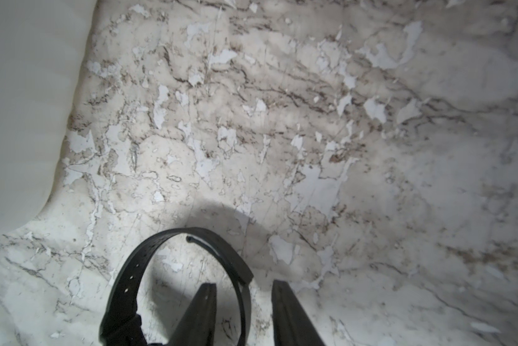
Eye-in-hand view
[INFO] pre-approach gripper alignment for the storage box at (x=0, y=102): 0.106m left; 0.073m up
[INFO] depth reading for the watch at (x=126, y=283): 0.113m
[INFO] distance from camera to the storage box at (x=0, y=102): 0.094m
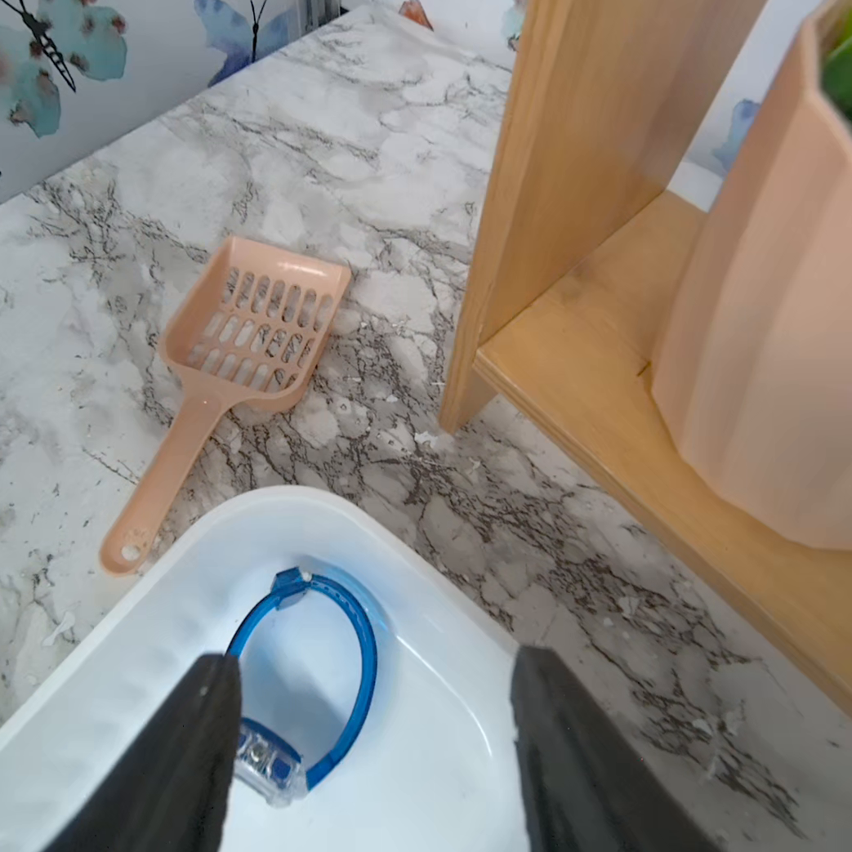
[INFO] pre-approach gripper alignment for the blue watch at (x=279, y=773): 0.028m left; 0.114m down
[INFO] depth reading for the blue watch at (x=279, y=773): 0.191m
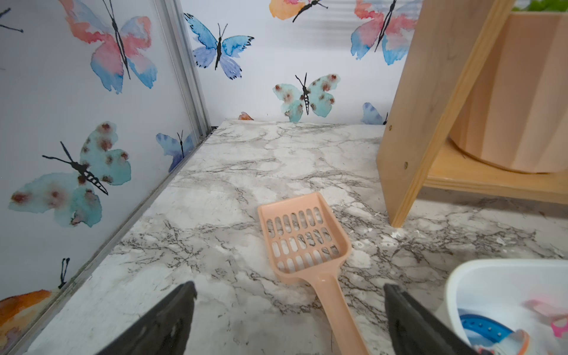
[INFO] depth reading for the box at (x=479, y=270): 0.149m
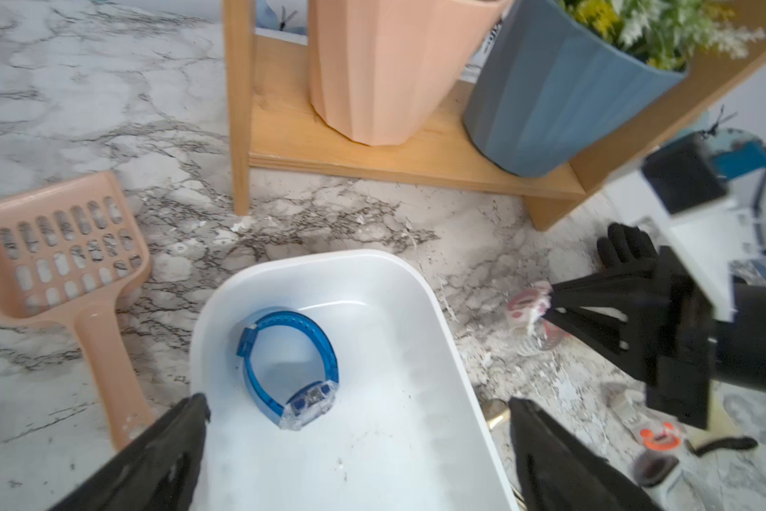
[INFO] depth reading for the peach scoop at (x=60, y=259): 0.236m
